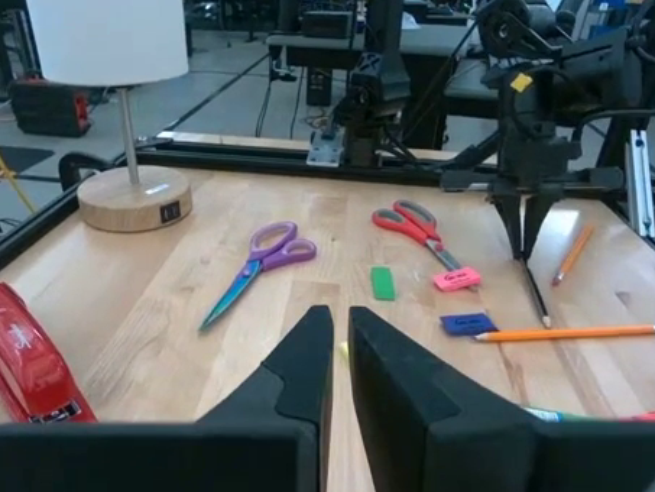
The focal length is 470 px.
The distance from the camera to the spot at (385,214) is 0.614 metres.
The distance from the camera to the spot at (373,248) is 0.544 metres.
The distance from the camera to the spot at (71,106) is 3.275 metres.
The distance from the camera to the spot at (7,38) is 3.644 metres.
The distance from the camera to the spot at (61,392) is 0.278 metres.
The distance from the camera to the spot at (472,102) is 1.045 metres.
